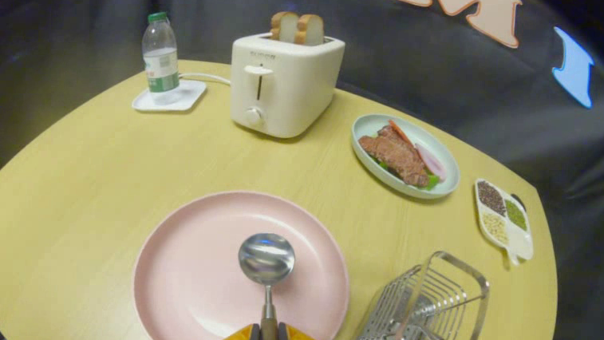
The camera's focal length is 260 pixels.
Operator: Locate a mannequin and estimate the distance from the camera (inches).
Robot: I don't see any mannequin in this image.
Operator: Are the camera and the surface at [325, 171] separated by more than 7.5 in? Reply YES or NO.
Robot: YES
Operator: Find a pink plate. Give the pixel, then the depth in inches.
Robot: [189, 278], 8.6 in
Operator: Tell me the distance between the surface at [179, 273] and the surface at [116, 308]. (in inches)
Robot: The distance is about 3.4 in.
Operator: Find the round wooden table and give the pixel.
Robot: [60, 215]
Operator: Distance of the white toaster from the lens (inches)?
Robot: That's 13.1 in.
